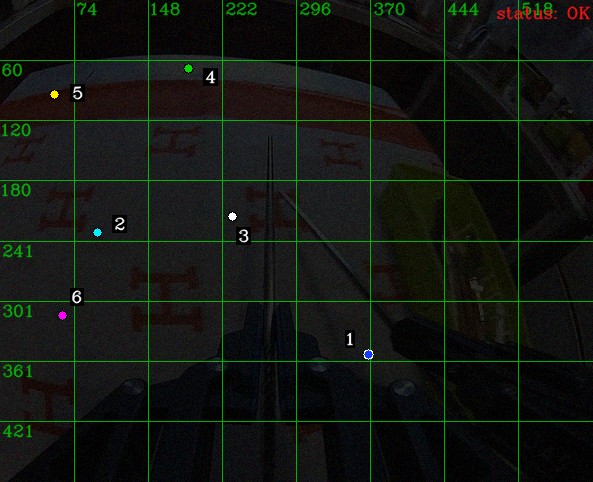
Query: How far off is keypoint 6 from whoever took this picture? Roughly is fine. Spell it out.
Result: one hundred thirty-five millimetres
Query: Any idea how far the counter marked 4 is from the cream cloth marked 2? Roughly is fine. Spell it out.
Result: three hundred nine millimetres
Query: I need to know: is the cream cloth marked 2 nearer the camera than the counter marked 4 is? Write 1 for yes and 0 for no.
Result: 1
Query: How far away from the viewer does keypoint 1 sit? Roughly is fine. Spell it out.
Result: one hundred ninety-two millimetres
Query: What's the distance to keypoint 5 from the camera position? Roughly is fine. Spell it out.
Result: two hundred thirty-six millimetres
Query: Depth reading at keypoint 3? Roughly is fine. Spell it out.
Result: two hundred nineteen millimetres
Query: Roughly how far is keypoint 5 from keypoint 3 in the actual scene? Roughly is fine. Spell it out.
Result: three hundred forty-two millimetres
